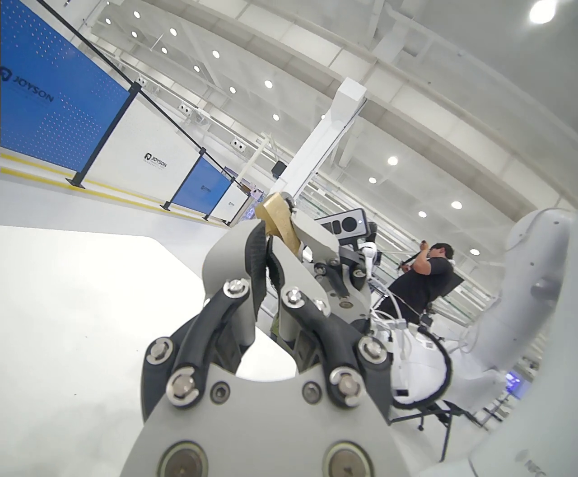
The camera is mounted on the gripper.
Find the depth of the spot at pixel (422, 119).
185.0 in

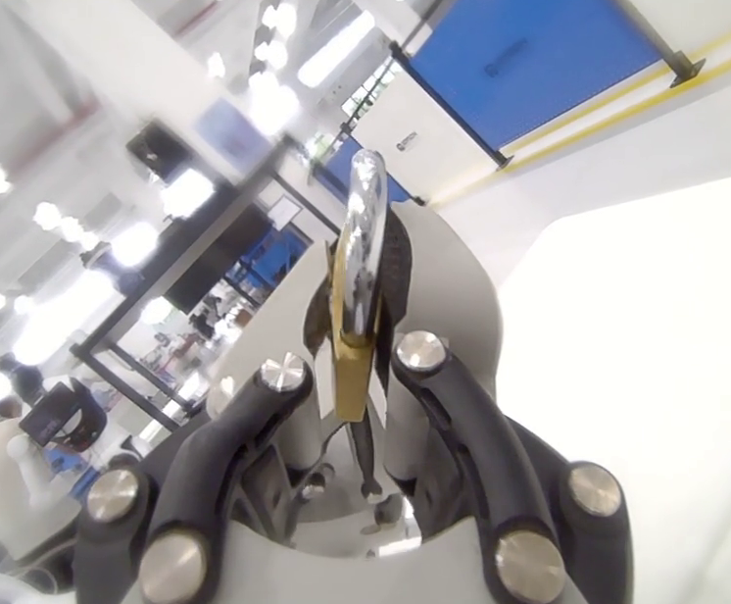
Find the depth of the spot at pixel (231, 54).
212.7 in

